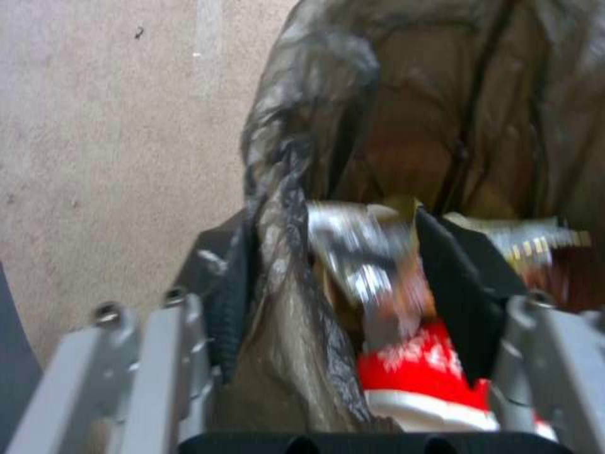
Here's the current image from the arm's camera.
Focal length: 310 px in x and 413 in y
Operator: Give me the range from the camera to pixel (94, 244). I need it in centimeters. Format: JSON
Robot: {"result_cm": 39.4}
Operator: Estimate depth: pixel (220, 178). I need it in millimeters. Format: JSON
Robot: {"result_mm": 417}
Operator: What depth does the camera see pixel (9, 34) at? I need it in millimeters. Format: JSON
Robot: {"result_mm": 533}
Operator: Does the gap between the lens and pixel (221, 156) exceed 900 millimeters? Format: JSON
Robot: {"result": false}
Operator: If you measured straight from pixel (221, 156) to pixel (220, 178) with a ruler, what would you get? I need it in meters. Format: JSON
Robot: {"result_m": 0.028}
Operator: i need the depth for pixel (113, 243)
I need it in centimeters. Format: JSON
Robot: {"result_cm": 39.3}
